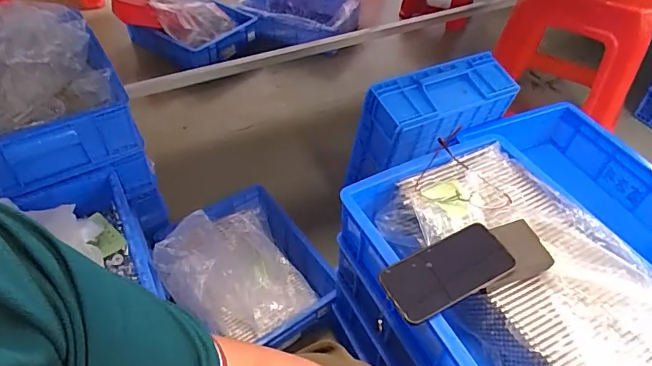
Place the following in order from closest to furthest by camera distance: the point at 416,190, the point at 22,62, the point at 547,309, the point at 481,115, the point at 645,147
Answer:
the point at 547,309
the point at 416,190
the point at 22,62
the point at 481,115
the point at 645,147

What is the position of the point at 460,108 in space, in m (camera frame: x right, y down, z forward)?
(0.257, -0.142, 0.852)

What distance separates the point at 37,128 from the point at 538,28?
122.1 cm

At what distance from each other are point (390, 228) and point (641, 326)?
32.4 centimetres

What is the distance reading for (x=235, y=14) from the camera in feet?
5.132

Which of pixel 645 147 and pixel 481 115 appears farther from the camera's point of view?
pixel 645 147

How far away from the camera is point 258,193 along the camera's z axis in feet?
3.247

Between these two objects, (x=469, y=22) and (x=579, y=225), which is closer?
(x=579, y=225)

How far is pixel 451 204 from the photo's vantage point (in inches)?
25.40

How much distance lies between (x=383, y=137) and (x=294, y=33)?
871 mm

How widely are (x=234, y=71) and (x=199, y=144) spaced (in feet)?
0.846

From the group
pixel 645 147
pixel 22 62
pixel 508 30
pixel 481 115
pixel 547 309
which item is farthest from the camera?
pixel 645 147

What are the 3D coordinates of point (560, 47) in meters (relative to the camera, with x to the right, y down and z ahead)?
(0.775, -0.449, 1.478)

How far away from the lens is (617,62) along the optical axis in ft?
3.434

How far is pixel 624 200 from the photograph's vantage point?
3.003 feet

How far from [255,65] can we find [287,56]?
0.387 feet

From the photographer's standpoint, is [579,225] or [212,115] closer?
[579,225]

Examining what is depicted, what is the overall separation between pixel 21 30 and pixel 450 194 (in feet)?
2.691

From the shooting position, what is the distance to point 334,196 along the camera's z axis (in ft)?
4.178

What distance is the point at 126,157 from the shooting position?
81.2 cm

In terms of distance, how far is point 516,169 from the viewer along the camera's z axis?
690mm

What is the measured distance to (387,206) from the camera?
66.6 centimetres

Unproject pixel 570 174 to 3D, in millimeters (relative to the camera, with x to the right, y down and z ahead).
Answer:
(546, -19, 996)
